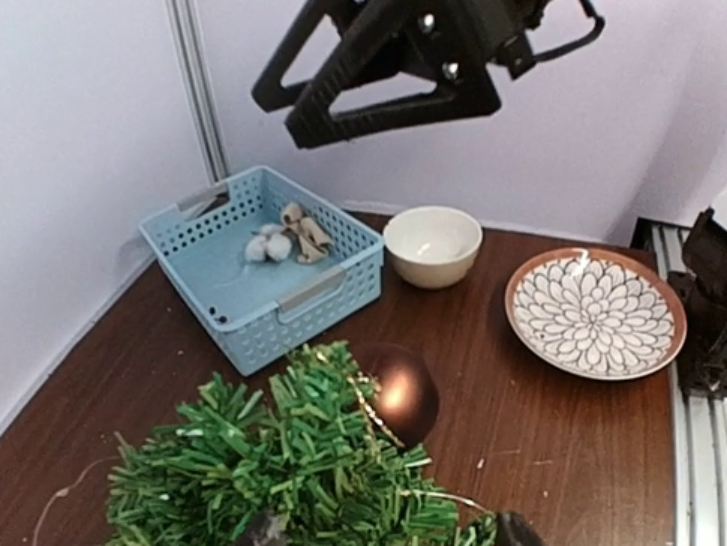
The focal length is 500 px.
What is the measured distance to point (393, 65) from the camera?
0.241m

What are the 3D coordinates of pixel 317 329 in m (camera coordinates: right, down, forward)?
(-0.051, 0.062, 0.552)

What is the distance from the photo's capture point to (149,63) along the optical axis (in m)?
0.676

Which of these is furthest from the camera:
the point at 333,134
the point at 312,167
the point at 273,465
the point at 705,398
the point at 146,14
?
the point at 312,167

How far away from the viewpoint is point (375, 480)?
0.532ft

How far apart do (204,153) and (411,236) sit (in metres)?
0.435

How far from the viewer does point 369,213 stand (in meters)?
0.764

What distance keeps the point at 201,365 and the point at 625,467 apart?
1.486 ft

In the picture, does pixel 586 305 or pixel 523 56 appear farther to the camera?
pixel 586 305

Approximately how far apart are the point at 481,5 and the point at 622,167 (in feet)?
1.885

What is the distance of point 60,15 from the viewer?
0.508 meters

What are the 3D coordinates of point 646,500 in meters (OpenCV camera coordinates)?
(0.245, 0.198, 0.359)

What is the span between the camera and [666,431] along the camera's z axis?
1.337ft

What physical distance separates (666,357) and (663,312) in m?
0.080

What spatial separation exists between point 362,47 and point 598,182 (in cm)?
60.3

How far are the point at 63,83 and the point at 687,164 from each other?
0.848 metres

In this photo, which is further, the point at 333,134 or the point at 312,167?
the point at 312,167

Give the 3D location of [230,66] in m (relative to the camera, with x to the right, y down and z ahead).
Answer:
(-0.218, -0.333, 0.753)

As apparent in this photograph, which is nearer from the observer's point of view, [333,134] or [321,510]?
[321,510]

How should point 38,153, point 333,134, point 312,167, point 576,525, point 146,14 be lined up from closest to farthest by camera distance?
point 333,134
point 576,525
point 38,153
point 146,14
point 312,167

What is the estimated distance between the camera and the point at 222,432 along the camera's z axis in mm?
157

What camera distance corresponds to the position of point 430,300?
59.3 centimetres

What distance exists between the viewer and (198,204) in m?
0.694
